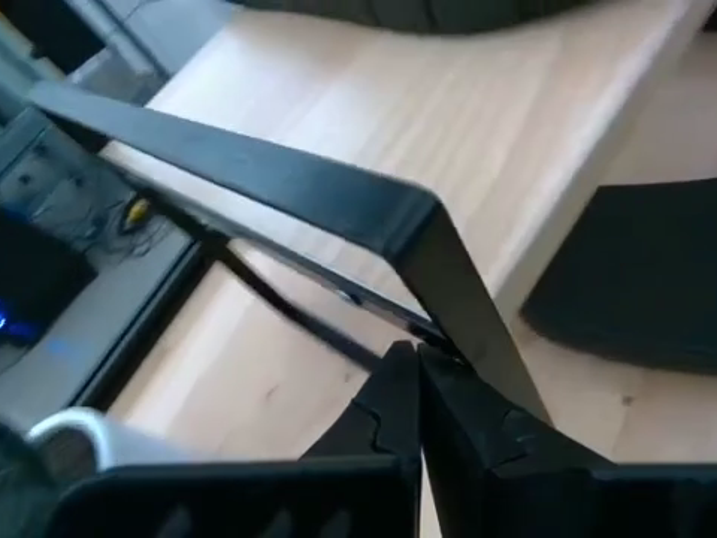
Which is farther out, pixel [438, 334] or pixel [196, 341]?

pixel [196, 341]

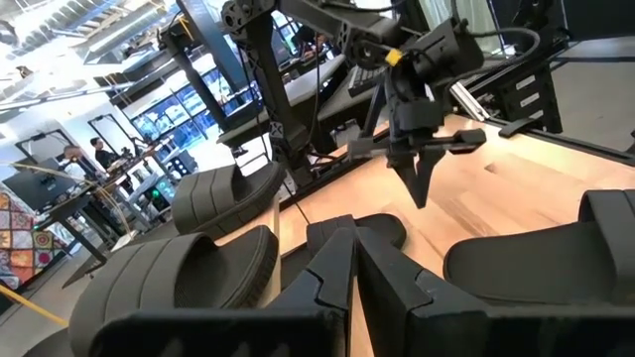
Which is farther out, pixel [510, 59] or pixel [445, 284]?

pixel [510, 59]

